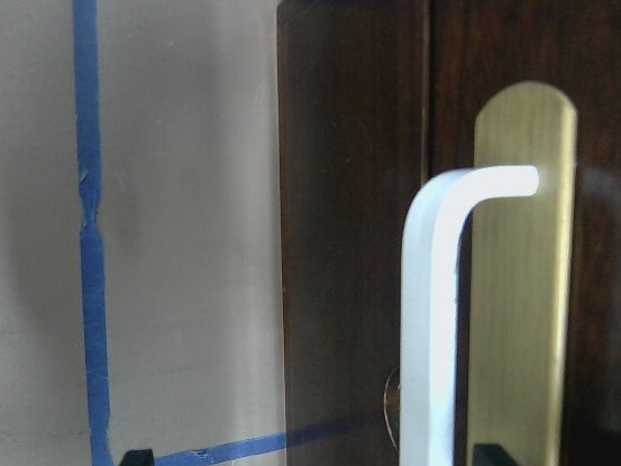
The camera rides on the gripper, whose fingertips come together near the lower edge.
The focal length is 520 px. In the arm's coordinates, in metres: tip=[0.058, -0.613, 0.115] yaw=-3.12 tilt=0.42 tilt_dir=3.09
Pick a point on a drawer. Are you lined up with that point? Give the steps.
Drawer: pixel (593, 225)
Where the gripper would land: (197, 354)
Error right in the picture ~ 0.051 m
Error up in the picture ~ 0.072 m
Picture right, in the arm's axes = (cos(yaw), sin(yaw)) = (cos(-3.12), sin(-3.12)) = (-1.000, -0.022)
Picture up, in the arm's axes = (-sin(yaw), cos(yaw)) = (0.022, -1.000)
Move = error right * picture right + error up * picture up = 0.051 * (-1.000, -0.022) + 0.072 * (0.022, -1.000) = (-0.049, -0.073) m
Target = tip + move = (0.058, -0.613) + (-0.049, -0.073) = (0.009, -0.686) m
Length of the move = sqrt((-0.049)**2 + (-0.073)**2) = 0.088 m
Lined up (within 0.02 m)? 0.088 >= 0.02, so no
